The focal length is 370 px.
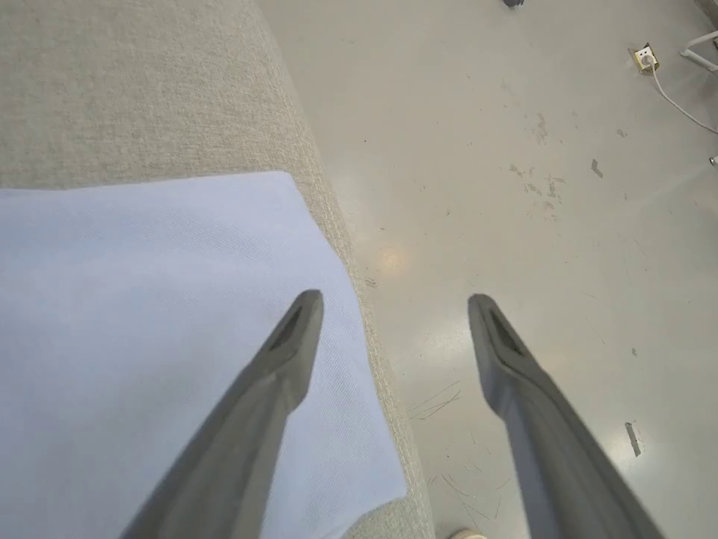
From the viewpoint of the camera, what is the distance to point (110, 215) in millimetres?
171

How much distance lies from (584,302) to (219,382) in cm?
77.5

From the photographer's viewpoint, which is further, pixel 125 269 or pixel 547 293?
pixel 547 293

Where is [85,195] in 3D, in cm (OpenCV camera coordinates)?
(-12.0, -3.3, 16.8)

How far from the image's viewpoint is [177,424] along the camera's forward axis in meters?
0.158

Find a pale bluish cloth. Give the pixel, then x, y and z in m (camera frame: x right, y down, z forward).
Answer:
(127, 337), at (-0.096, 0.028, 0.160)

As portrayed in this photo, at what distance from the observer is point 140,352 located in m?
0.160

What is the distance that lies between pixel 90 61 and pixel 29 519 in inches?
7.90

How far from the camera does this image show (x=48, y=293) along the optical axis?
5.94 inches

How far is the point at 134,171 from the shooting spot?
0.182 metres

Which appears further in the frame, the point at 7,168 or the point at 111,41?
the point at 111,41

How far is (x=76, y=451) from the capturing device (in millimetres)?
140

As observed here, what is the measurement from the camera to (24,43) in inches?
6.89

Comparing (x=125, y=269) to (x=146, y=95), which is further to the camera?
(x=146, y=95)

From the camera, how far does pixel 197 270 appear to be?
0.182m

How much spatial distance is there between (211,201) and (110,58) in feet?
0.300

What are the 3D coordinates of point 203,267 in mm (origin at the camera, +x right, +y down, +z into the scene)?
(-74, -1, 183)

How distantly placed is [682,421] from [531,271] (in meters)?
0.474

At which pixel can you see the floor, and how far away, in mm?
[539, 187], 795 mm
